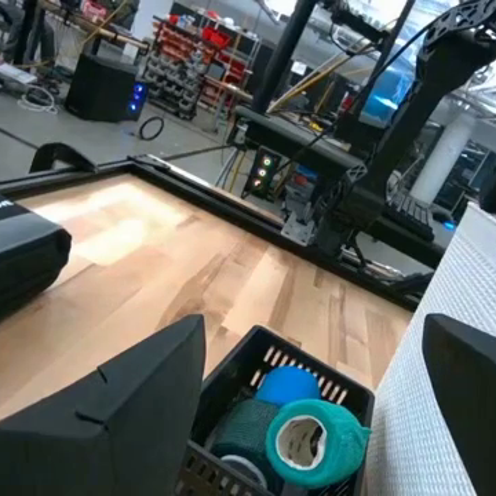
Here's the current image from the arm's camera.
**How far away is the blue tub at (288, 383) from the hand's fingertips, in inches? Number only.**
9.3

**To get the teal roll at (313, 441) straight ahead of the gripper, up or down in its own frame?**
down

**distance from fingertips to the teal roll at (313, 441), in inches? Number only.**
7.3

